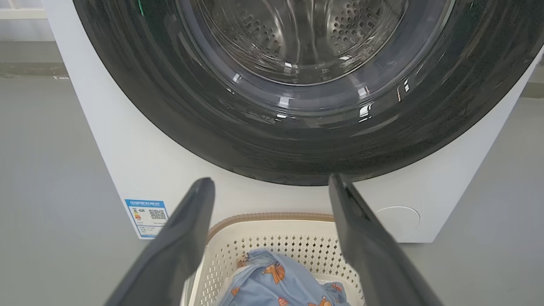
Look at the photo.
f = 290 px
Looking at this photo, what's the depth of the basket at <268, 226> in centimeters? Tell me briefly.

47.2 centimetres from the camera.

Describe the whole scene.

A white front-loading washing machine with a dark round rim and a metal drum stands on a grey floor. In front of it is a white basket with holes, holding a blue cloth with an orange pattern. Two dark gripper fingers reach in from the bottom of the view.

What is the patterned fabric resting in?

The patterned fabric is in a white basket with small holes in its sides.

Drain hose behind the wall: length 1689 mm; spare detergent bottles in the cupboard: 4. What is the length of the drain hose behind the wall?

1689 mm

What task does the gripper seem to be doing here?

It seems to be doing laundry, moving fabric between the basket and the washing machine.

